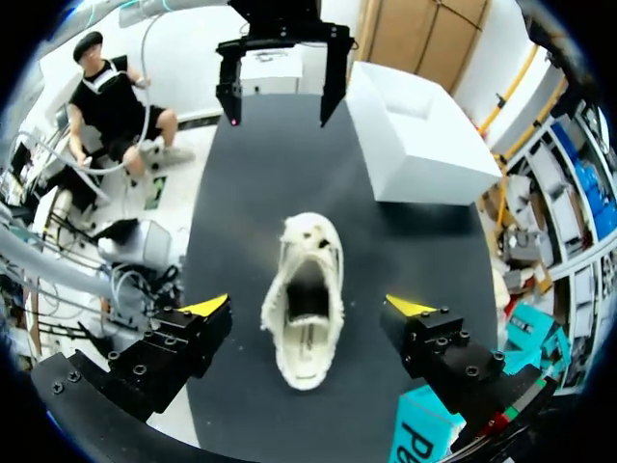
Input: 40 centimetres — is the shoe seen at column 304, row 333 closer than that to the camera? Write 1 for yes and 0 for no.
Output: 1
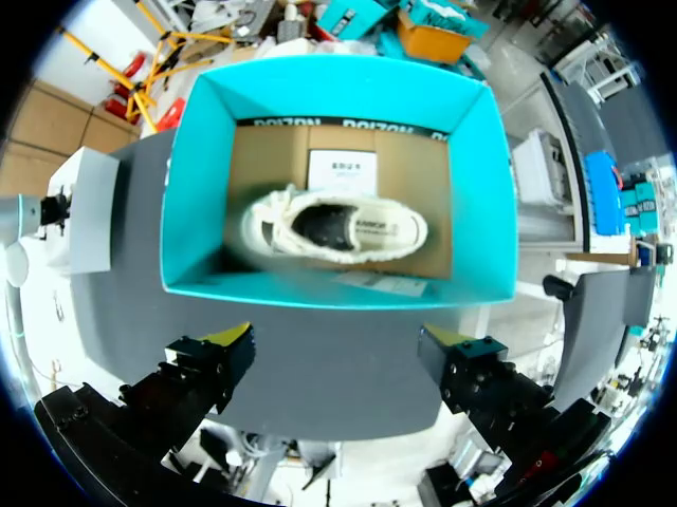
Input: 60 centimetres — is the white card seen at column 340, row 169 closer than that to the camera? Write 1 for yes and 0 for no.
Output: 1
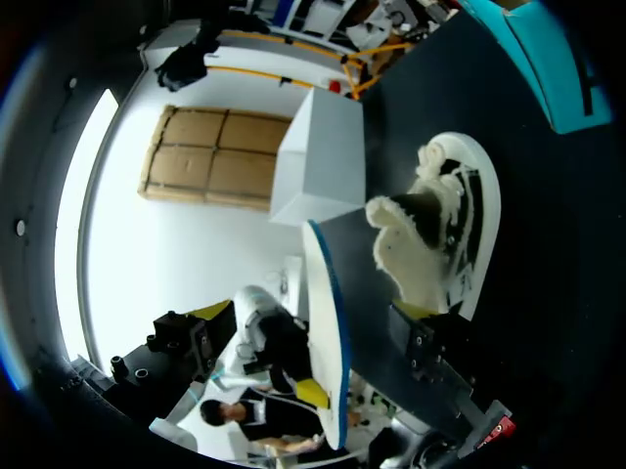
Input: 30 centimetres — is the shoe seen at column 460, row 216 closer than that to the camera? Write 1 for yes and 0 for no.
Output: 1
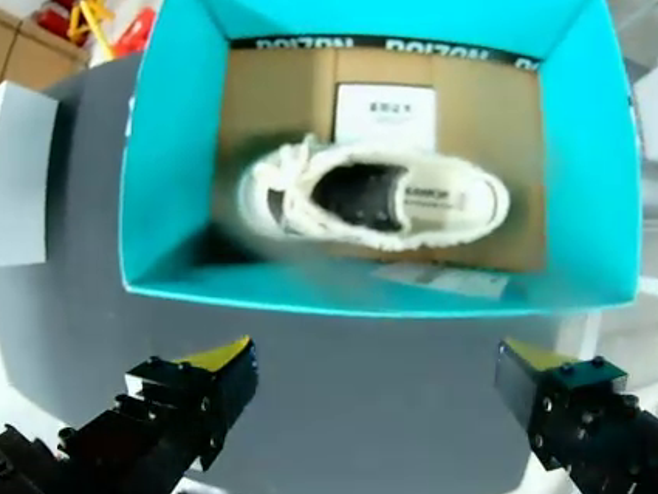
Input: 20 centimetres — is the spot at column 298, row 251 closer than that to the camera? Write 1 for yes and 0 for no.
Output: 0
